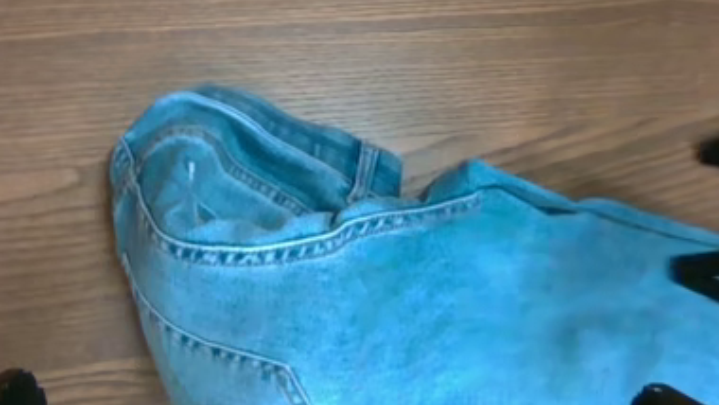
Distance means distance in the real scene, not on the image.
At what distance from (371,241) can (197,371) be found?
128 mm

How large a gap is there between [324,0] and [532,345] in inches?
11.37

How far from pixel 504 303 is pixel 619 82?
0.218 meters

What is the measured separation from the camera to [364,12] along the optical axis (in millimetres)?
454

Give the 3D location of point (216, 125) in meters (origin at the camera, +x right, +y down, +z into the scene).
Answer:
(-0.091, -0.049, 0.386)

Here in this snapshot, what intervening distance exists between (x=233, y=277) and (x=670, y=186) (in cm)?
36.6

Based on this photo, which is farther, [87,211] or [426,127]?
[426,127]

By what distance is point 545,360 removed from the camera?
440 mm

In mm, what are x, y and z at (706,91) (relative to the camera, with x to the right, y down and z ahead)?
(297, -95, 530)

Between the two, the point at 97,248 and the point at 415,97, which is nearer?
the point at 97,248

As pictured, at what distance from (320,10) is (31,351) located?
0.978ft

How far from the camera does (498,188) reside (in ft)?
1.380

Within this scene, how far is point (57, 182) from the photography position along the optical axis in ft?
1.259

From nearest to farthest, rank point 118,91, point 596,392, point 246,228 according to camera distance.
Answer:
point 246,228 → point 118,91 → point 596,392

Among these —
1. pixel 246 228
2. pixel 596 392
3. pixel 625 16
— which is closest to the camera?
pixel 246 228

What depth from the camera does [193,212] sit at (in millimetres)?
362

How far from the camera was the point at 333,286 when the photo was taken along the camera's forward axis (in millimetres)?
375

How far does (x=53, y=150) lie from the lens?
1.264 ft

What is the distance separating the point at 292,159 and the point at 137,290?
12.3 cm

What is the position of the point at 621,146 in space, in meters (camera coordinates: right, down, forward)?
(0.211, -0.045, 0.501)

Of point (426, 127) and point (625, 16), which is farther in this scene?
point (625, 16)

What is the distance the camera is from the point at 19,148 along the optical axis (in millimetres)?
380

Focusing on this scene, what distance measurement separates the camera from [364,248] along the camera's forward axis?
383 mm
